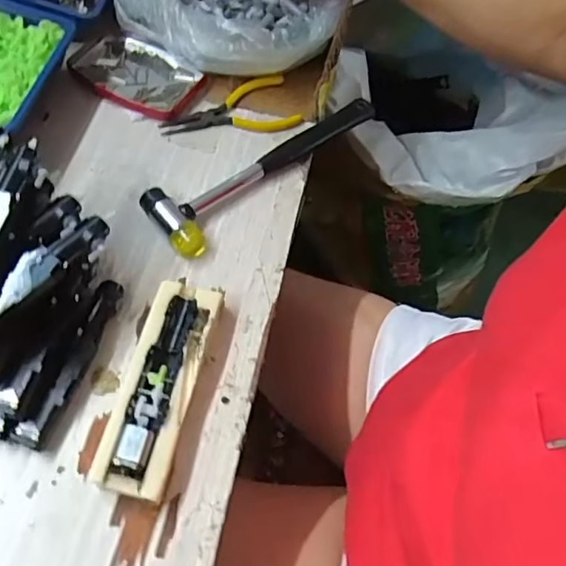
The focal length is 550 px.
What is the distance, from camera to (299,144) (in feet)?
1.586

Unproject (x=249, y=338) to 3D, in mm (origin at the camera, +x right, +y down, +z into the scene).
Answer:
(-25, 39, 402)

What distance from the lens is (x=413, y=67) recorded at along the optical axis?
3.022 ft

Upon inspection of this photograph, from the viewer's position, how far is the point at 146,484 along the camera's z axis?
0.330m

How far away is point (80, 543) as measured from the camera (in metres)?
0.331

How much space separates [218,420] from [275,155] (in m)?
0.227

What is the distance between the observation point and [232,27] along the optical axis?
467mm

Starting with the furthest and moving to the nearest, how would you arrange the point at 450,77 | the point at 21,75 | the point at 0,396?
the point at 450,77, the point at 21,75, the point at 0,396

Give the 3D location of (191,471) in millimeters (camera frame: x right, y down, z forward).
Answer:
(-59, 117, 356)

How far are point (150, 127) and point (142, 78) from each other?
2.57 inches

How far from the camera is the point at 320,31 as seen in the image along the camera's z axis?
478 mm

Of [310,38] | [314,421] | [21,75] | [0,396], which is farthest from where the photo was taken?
[314,421]

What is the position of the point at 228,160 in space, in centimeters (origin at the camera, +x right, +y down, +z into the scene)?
(-4.8, -10.9, 47.3)

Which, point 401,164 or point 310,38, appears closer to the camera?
point 310,38

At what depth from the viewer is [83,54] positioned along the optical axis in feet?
1.695

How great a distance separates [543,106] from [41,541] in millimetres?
747

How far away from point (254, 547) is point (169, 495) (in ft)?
0.516

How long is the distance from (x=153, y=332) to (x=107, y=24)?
1.104ft

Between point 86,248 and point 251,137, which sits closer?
point 86,248

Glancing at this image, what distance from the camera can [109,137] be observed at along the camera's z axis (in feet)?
1.554

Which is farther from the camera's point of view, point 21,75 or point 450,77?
point 450,77

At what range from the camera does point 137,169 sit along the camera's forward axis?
46.3 cm

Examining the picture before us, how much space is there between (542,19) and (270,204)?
0.801 ft
